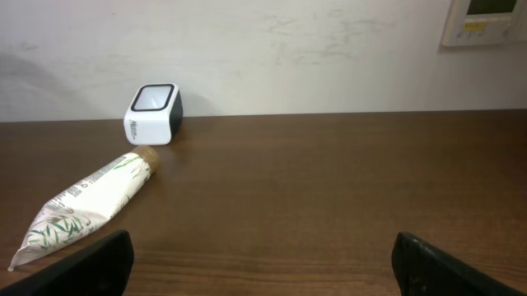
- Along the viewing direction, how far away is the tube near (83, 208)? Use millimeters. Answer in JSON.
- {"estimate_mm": 323}
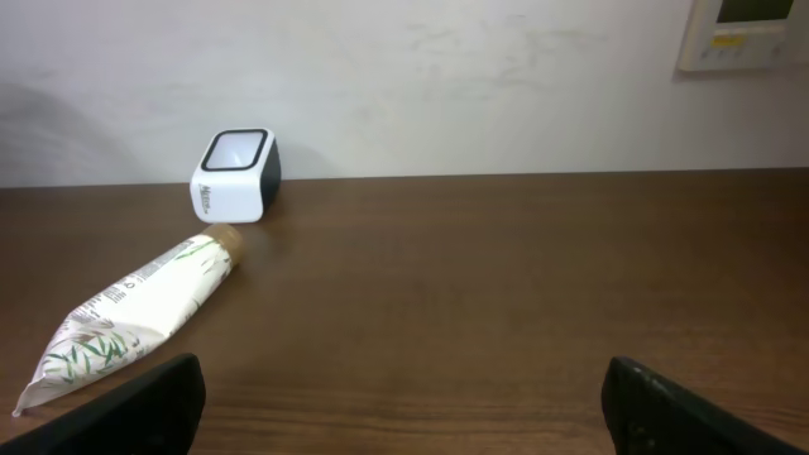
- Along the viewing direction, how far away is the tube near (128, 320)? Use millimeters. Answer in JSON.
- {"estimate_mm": 323}
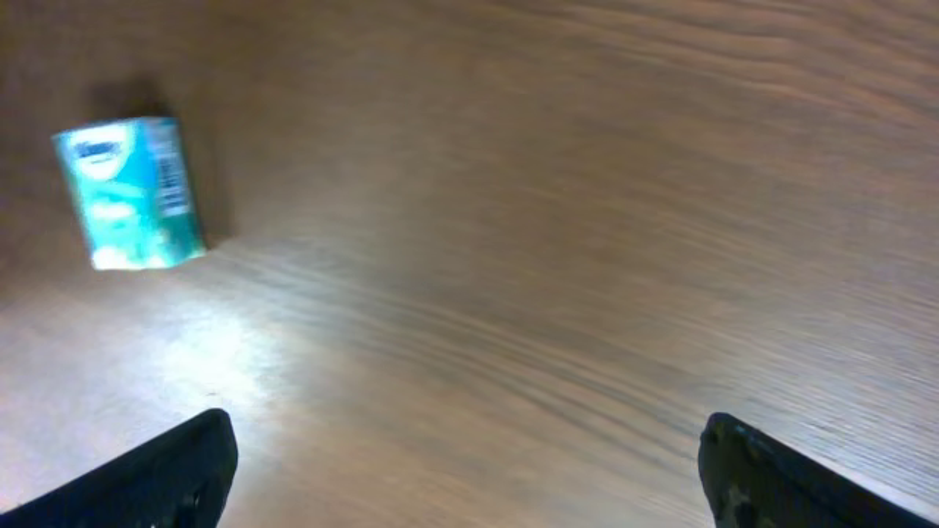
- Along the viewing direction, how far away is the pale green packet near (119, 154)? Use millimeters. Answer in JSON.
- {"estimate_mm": 233}
